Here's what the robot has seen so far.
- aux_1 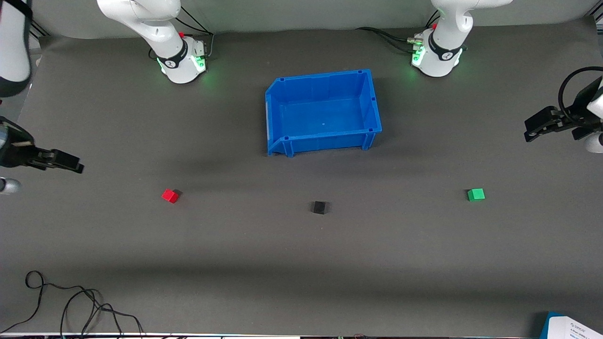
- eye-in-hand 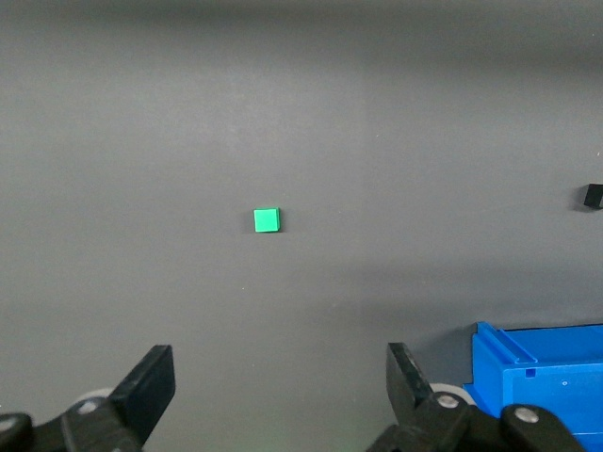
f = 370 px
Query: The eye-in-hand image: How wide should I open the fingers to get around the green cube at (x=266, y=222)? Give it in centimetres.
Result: 4.2
